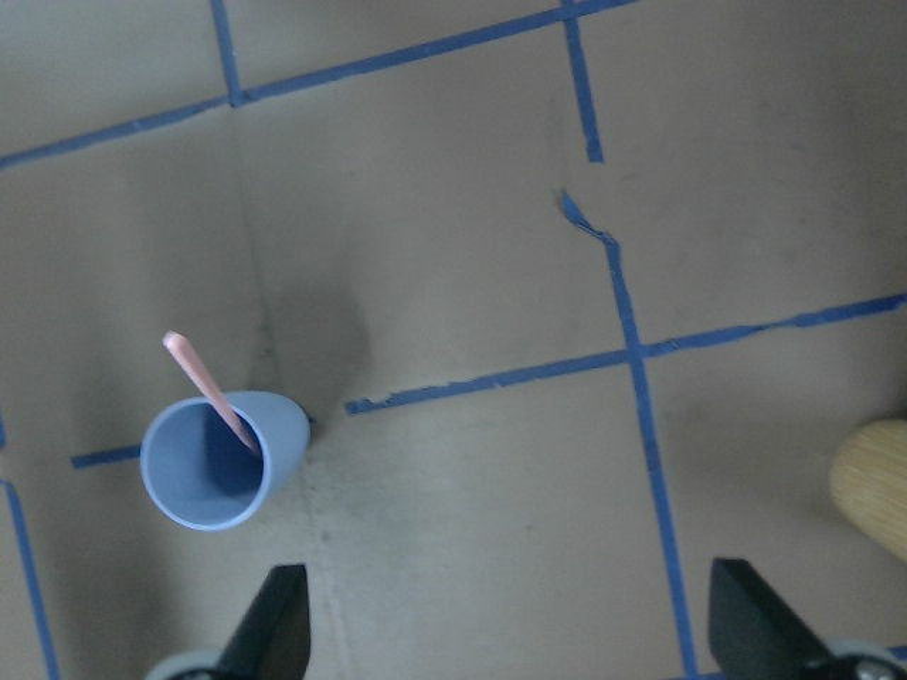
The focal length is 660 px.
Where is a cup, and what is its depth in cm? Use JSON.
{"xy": [206, 480], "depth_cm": 43.5}
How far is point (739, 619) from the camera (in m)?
0.130
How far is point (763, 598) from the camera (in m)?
0.125
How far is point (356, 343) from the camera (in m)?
0.476
